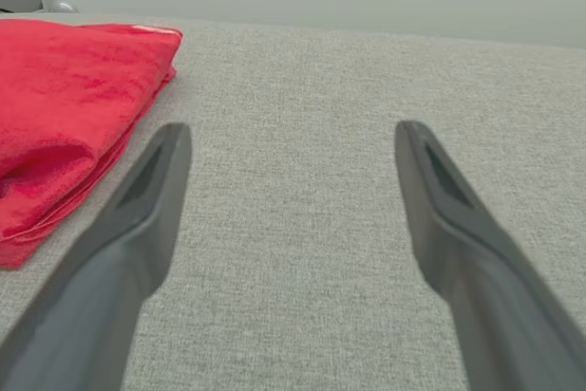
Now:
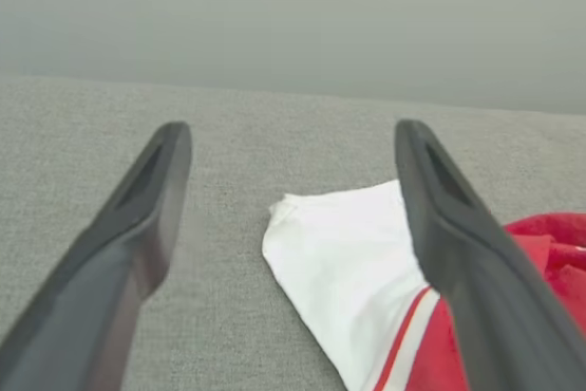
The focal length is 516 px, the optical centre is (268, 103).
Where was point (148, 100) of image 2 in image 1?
[263, 36]
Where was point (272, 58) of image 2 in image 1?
[384, 6]
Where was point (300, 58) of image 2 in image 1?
[413, 6]
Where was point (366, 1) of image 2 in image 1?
out of view
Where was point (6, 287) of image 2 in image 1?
hidden
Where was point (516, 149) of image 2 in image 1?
out of view
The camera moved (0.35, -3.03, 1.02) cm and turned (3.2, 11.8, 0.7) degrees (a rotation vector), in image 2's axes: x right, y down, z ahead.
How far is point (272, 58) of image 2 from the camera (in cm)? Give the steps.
Same point in image 1: (384, 6)
Lens distortion: small
With the camera's turn undone = (384, 6) rotated by (-3.2, -11.8, -0.7) degrees = (274, 37)
Parallax in y = 37 − 58 = -21 px
Pixels from centre = 37 − 103 = -66 px
Depth = (focal length × move down − pixels from centre × move ahead) / parallax = (516 × (-3.03) − (-66) × 1.02) / (-21) = (-1563.48 − (-67.32)) / (-21) = -1496.16 / (-21) = 71.2 cm
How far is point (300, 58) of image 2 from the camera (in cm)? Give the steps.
Same point in image 1: (413, 6)
Lens distortion: small
With the camera's turn undone = (413, 6) rotated by (-3.2, -11.8, -0.7) degrees = (301, 37)
Parallax in y = 37 − 58 = -21 px
Pixels from centre = 37 − 103 = -66 px
Depth = (focal length × move down − pixels from centre × move ahead) / parallax = (516 × (-3.03) − (-66) × 1.02) / (-21) = (-1563.48 − (-67.32)) / (-21) = -1496.16 / (-21) = 71.2 cm
